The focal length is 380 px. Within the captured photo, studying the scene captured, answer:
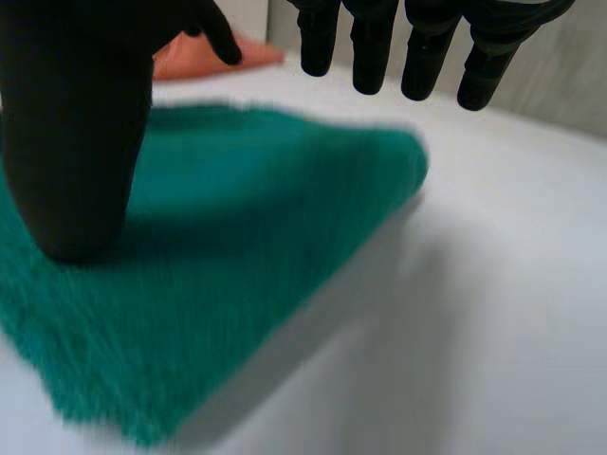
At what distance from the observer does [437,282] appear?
0.619 feet

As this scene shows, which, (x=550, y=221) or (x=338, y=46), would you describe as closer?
(x=550, y=221)

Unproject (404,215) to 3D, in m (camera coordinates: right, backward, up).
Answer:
(0.067, -0.239, 0.006)

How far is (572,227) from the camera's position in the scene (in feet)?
0.84

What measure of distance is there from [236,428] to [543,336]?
0.453 ft

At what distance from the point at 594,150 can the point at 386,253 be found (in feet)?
1.36

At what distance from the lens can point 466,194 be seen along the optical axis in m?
0.28

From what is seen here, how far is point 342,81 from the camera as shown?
612 mm

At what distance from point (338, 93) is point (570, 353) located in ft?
1.43

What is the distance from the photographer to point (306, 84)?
1.761 feet

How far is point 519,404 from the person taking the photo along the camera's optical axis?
5.35 inches

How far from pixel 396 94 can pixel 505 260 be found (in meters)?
0.43

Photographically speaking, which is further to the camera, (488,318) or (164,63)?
(164,63)

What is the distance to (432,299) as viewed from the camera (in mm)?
178

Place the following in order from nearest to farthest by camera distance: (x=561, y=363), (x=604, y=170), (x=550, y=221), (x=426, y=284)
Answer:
(x=561, y=363), (x=426, y=284), (x=550, y=221), (x=604, y=170)

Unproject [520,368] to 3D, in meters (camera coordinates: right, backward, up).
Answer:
(0.089, -0.149, -0.058)

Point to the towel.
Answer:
(238, 238)

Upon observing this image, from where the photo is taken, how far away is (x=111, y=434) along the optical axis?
118 mm
